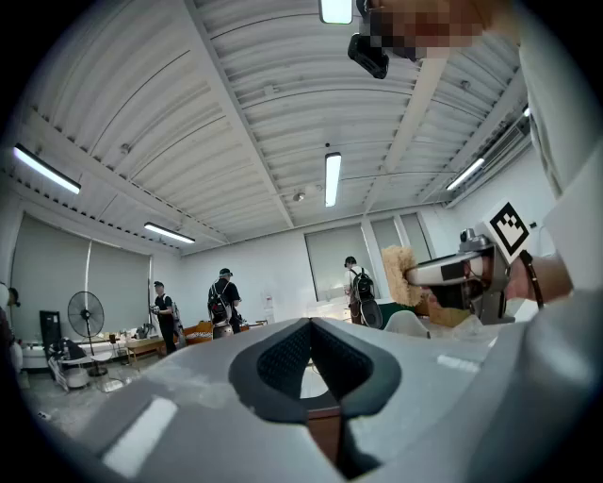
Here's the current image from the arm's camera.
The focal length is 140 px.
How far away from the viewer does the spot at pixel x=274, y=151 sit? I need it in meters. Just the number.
1.52

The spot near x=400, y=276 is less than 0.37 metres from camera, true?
Yes.

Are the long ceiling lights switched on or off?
Switched on

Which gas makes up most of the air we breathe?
Nitrogen

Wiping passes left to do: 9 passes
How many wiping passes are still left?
9 passes

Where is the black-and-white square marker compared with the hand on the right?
The black-and-white marker is above the hand on the right.

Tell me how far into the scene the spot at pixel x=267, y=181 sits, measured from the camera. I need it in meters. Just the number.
1.76

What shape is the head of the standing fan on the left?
Round

